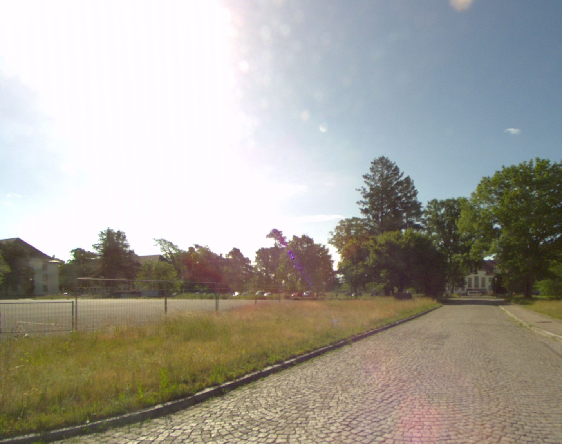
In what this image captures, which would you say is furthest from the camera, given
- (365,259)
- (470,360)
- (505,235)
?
(365,259)

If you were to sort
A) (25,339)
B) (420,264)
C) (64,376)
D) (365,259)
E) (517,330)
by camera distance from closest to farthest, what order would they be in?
1. (64,376)
2. (25,339)
3. (517,330)
4. (420,264)
5. (365,259)

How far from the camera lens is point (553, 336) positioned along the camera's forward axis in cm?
1159

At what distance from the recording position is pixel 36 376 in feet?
18.9

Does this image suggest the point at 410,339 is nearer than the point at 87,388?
No

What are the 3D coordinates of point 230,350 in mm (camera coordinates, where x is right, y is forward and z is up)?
(-1208, 8563, -3187)

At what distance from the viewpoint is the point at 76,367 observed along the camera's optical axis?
6566mm

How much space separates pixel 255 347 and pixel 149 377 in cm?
309

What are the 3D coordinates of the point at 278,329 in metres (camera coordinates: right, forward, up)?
(-0.03, 11.16, -3.47)

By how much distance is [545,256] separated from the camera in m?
44.7

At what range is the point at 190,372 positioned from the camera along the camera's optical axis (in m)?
6.29

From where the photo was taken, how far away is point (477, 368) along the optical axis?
6.98m

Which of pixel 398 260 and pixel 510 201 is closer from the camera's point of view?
pixel 510 201

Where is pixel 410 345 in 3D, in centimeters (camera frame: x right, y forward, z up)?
(417, 1049, -389)

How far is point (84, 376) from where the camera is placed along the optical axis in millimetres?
6198

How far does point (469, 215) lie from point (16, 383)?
51.5 m

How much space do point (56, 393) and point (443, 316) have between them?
23.8 metres

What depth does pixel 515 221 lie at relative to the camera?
40.3 meters

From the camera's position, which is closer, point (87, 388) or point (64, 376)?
point (87, 388)

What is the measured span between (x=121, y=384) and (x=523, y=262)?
4429 cm

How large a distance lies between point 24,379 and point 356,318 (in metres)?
13.4

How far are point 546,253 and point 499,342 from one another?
4068 cm

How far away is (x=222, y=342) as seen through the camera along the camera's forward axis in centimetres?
976
